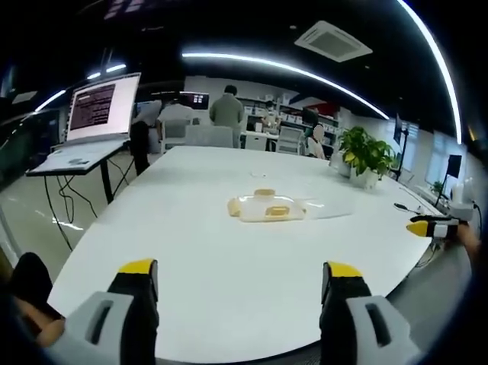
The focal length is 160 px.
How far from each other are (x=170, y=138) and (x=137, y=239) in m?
2.393

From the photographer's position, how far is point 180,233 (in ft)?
0.963

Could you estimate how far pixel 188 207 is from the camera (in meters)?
0.384

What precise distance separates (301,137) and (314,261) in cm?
314.5

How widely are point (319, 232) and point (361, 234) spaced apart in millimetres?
140

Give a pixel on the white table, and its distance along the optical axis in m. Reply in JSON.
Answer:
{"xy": [214, 258], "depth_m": 0.247}

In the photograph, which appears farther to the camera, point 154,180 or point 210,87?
point 210,87

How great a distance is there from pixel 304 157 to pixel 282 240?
43.35 inches

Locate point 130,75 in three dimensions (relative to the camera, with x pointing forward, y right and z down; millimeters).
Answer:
(361, -405, -408)

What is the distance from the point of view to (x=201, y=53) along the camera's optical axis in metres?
3.025

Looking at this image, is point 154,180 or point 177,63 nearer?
point 154,180

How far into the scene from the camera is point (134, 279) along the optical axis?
0.224 ft

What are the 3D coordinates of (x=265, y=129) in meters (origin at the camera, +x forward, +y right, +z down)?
(4.451, 0.681, -1.720)

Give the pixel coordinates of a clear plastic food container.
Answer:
(268, 208)

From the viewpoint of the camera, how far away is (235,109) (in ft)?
8.062

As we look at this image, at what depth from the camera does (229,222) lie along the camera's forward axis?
351 mm

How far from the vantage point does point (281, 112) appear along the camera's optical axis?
5598mm

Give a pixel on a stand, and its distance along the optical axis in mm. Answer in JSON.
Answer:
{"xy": [105, 181], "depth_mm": 507}

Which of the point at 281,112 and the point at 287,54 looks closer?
the point at 287,54

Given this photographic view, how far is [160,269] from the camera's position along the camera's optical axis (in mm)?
204
